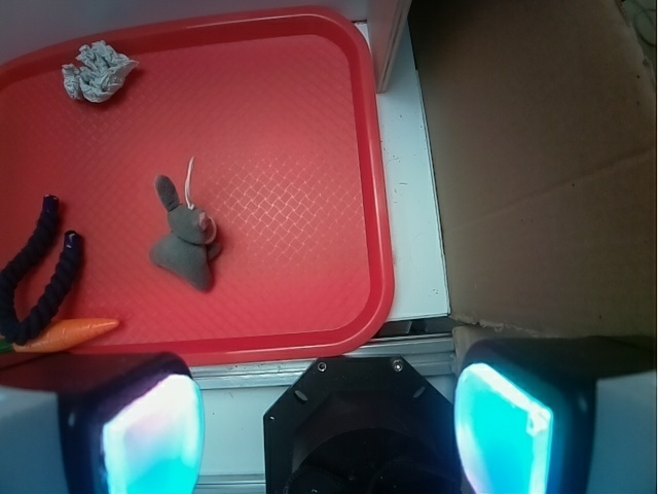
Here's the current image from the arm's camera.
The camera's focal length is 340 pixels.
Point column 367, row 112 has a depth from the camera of 29.4 centimeters.
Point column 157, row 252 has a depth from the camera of 28.0 centimeters.
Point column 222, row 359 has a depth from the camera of 27.8 centimeters.
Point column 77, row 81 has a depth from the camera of 29.7 centimeters.
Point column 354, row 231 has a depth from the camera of 29.6 centimeters.
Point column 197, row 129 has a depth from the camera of 30.5 centimeters.
